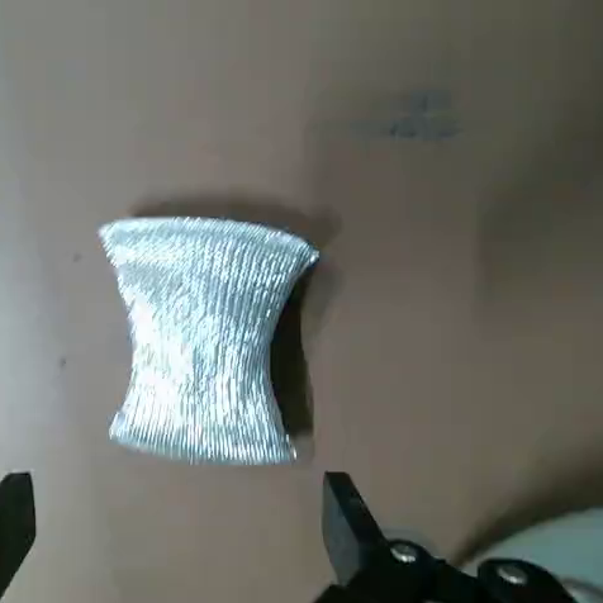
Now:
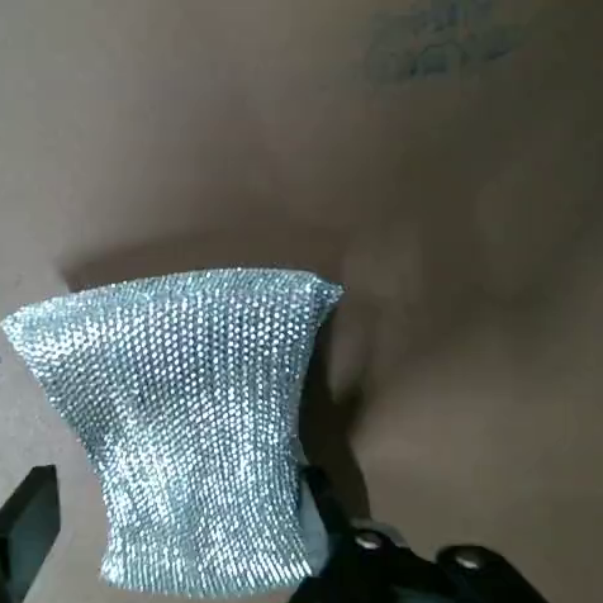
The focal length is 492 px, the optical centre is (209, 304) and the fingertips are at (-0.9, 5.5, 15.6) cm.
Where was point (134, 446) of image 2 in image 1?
[163, 325]
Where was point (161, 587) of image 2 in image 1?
[160, 444]
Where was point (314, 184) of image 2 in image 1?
[313, 187]
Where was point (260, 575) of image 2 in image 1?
[241, 450]
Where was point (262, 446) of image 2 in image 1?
[248, 343]
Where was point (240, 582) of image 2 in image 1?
[225, 452]
